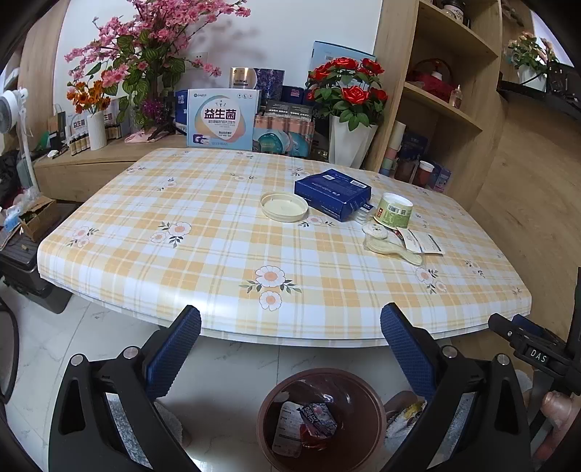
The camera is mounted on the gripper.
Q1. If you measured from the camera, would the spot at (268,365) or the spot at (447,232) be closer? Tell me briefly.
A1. The spot at (447,232).

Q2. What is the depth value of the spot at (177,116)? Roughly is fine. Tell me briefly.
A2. The spot at (177,116) sits about 33 inches away.

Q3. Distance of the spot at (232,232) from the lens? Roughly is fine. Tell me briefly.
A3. Maybe 14 inches.

